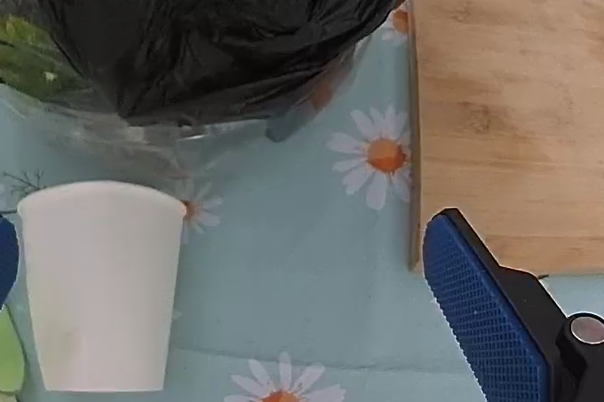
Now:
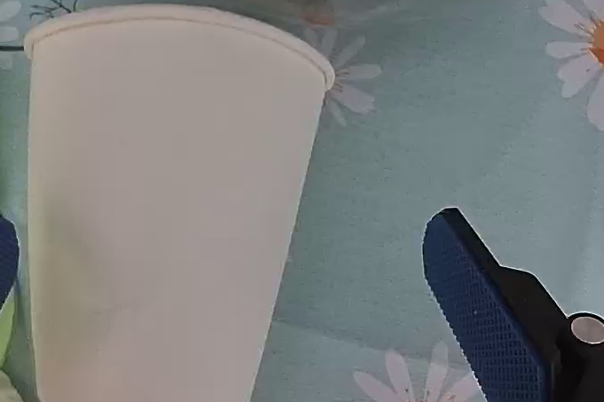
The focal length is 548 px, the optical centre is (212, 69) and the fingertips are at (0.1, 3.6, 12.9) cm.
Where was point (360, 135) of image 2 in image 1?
[213, 238]
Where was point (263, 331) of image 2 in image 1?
[163, 353]
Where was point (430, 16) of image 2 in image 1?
[246, 164]
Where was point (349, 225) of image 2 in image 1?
[214, 290]
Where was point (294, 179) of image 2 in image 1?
[167, 269]
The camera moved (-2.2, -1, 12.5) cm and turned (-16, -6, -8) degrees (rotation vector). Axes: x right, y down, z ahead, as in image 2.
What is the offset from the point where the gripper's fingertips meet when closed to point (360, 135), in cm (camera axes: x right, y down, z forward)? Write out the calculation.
In image 1: (213, 238)
Lens distortion: small
Corrected for the turn = (213, 238) rotated by (16, 6, 8) degrees = (257, 83)
Disparity in x = 257 − 360 = -103 px
Pixels from centre = 257 − 212 = 45 px
Depth = (focal length × move right − pixels from centre × move ahead) / disparity = (548 × (-2.2) − 45 × 12.5) / (-103) = (-1205.6 − 562.5) / (-103) = -1768.1 / (-103) = 17.2 cm
Right of the camera ≈ 4.8 cm
Down from the camera ≈ 2.1 cm
From the fingertips = (right, down, depth) − fingertips = (4.8, 2.1, 17.2) − (0.1, 3.6, 12.9) = (4.7, -1.5, 4.3) cm
If I closed now, would that point be between the fingertips? no
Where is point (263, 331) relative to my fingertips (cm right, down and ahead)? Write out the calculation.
In image 1: (163, 353)
Lens distortion: too large to triangulate
Depth ≈ 11.7 cm
Right of the camera ≈ 1.2 cm
Down from the camera ≈ 6.1 cm
From the fingertips = (right, down, depth) − fingertips = (1.2, 6.1, 11.7) − (0.1, 3.6, 12.9) = (1.1, 2.5, -1.2) cm
If I closed now, would that point be between the fingertips? no
